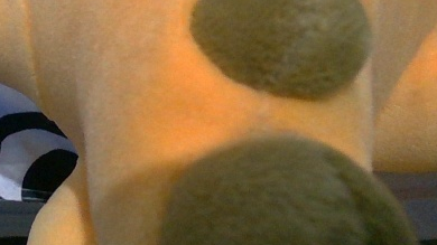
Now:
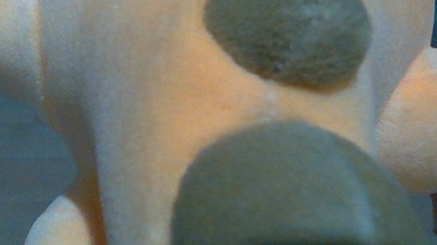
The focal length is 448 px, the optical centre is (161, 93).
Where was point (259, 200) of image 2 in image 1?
moved
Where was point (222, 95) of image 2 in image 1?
moved
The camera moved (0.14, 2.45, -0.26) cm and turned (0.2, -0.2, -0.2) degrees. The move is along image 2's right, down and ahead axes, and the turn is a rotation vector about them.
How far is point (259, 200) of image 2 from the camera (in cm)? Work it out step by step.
In image 1: it moved, so can't triangulate
Depth by eye ~ 5.3 cm
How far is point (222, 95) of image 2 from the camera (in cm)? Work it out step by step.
In image 1: it moved, so can't triangulate
Depth by eye ~ 6.2 cm
